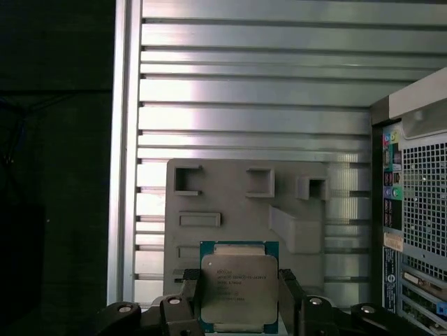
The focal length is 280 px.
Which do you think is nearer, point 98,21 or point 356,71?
point 356,71

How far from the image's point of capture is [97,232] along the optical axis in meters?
1.190

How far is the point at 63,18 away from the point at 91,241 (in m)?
0.992

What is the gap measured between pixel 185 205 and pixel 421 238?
0.279m

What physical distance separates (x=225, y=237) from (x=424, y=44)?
39.1cm

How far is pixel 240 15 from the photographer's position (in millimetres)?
390

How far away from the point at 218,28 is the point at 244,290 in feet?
1.174

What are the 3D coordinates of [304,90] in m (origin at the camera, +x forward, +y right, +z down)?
(0.388, 0.116, -0.113)

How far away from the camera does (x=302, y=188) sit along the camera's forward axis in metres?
0.353

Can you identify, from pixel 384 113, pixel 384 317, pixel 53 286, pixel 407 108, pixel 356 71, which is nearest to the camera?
pixel 384 317

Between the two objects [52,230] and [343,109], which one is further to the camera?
[52,230]

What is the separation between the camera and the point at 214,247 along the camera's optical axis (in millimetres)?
158

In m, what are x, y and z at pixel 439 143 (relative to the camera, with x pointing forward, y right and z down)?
(0.273, 0.217, -0.028)

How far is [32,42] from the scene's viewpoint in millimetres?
1219

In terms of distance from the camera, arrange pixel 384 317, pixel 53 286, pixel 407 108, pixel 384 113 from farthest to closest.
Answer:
pixel 53 286, pixel 384 113, pixel 407 108, pixel 384 317

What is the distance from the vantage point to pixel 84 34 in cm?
121.9

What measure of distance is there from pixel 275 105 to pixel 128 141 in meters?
0.212

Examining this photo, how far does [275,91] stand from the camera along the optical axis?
0.388 meters

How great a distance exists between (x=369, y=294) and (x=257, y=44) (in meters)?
0.383

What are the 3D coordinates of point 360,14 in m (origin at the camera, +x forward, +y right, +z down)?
(0.391, 0.197, -0.223)

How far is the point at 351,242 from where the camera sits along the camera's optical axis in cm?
38.4

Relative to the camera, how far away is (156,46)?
1.284ft
